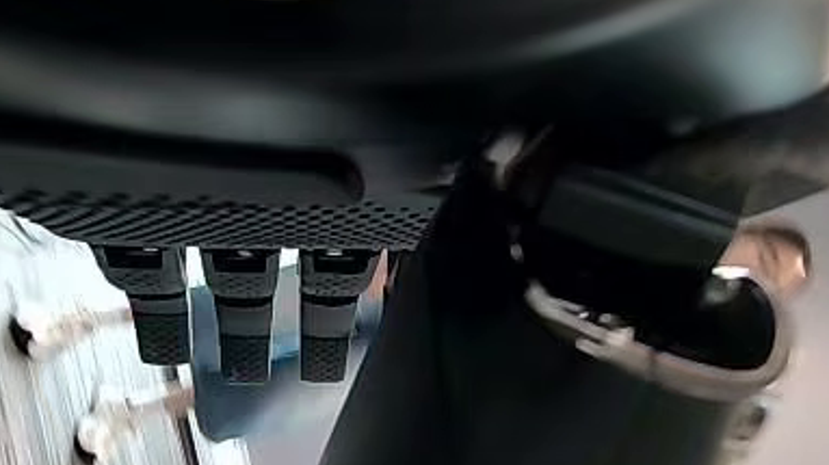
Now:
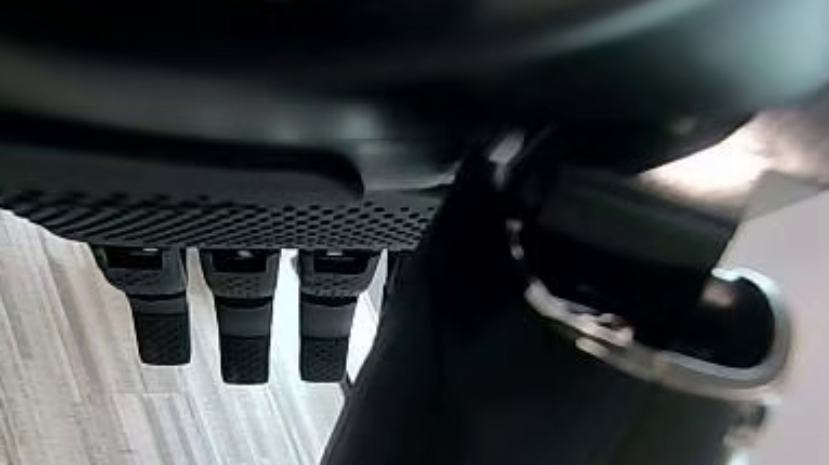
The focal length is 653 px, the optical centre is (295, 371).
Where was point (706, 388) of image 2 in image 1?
on the gripper
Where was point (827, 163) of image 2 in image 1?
on the gripper
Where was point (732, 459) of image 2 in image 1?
on the gripper
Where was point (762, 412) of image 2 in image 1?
on the gripper
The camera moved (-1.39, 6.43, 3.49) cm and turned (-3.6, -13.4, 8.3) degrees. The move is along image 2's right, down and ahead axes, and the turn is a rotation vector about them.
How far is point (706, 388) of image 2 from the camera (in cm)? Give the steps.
Match in image 1: it moves with the camera, so can't triangulate
Estimated depth ~ 6.0 cm
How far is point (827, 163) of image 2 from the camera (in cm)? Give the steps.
Match in image 1: it moves with the camera, so can't triangulate
Estimated depth ~ 7.6 cm
